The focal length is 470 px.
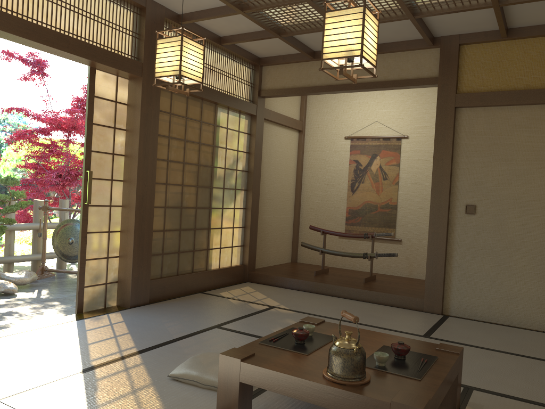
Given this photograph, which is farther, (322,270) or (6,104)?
(6,104)

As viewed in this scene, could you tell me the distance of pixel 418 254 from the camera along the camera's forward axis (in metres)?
6.59

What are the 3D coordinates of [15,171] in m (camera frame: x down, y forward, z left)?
(-0.69, 9.72, 5.30)

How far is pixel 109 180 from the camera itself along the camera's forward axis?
4.52m

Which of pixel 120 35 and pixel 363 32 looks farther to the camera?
pixel 120 35

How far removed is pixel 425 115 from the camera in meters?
6.58

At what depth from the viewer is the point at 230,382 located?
2326 mm

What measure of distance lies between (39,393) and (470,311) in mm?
4134

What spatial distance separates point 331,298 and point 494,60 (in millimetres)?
3124

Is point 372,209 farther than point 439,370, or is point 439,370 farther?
point 372,209

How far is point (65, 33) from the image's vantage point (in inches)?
154

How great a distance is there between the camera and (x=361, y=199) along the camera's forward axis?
276 inches

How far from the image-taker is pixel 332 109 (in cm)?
729

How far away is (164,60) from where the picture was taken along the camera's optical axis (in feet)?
9.71

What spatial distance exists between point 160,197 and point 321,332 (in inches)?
106

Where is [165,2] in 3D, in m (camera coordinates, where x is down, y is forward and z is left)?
(-1.98, 4.63, 1.05)

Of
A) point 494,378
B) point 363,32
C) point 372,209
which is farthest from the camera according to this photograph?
point 372,209

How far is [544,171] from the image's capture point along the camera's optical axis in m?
4.66

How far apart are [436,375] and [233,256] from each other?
412cm

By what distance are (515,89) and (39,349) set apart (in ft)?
16.0

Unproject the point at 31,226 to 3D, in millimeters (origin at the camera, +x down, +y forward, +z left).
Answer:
(303, 6477, 3312)

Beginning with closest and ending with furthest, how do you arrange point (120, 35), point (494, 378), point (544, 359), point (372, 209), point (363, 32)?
1. point (363, 32)
2. point (494, 378)
3. point (544, 359)
4. point (120, 35)
5. point (372, 209)

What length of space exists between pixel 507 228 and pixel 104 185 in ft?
13.2
